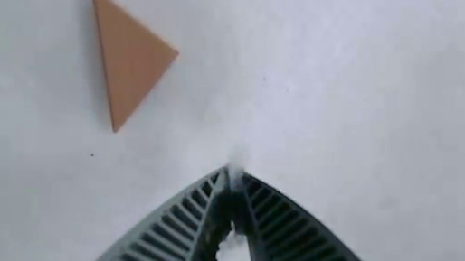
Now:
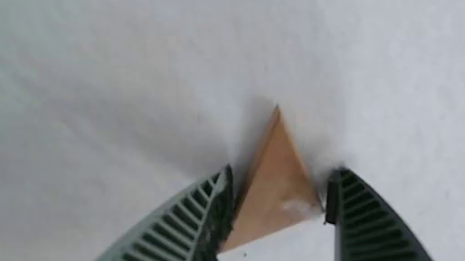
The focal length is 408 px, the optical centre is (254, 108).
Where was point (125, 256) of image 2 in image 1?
on the gripper
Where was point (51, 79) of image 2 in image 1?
out of view
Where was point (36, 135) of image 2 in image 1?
out of view
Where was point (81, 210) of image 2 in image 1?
out of view
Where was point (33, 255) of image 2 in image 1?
out of view
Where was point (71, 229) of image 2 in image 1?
out of view
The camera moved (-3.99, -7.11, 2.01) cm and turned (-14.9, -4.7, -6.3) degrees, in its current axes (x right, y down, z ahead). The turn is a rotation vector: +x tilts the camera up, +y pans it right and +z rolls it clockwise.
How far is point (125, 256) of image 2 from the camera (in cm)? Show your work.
Same point in image 1: it moves with the camera, so can't triangulate
Estimated depth ≈ 8.9 cm
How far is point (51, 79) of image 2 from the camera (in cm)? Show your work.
Same point in image 1: out of view, so can't triangulate
Estimated depth ≈ 10.4 cm
